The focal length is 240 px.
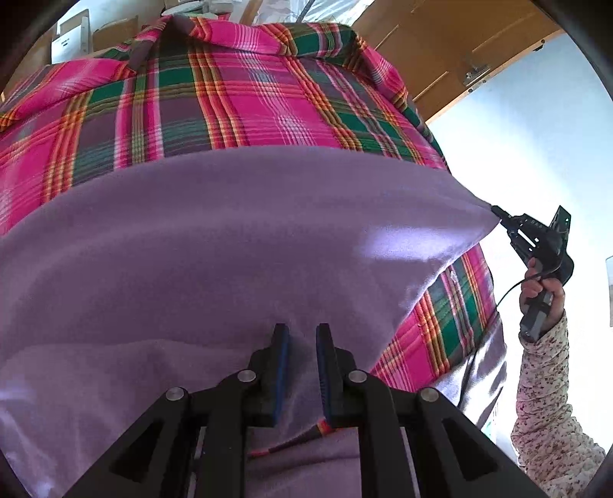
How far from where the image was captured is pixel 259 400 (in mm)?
68

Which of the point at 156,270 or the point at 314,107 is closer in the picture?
the point at 156,270

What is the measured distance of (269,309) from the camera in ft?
0.414

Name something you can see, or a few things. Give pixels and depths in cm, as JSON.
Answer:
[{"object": "pink-and-green plaid bed cover", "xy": [230, 96], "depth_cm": 16.9}, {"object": "soft lilac fleece cloth", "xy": [238, 245], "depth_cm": 12.6}]

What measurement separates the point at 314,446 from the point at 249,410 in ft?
0.301

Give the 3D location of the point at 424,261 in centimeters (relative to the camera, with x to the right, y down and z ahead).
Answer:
(11.0, -0.7, 19.5)

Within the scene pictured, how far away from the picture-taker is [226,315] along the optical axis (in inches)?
4.52

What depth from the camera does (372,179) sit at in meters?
0.193

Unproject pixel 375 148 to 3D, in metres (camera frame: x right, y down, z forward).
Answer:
(0.083, -0.139, 0.238)

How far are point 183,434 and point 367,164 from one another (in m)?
0.232

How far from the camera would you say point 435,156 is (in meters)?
0.327

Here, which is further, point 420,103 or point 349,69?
point 420,103

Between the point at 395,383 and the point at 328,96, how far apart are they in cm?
32.2

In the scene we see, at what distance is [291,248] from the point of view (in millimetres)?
142

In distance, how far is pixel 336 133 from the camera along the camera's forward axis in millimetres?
214

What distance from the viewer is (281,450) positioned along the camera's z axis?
11.1cm

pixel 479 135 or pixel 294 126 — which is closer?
pixel 294 126

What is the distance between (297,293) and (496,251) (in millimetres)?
1405
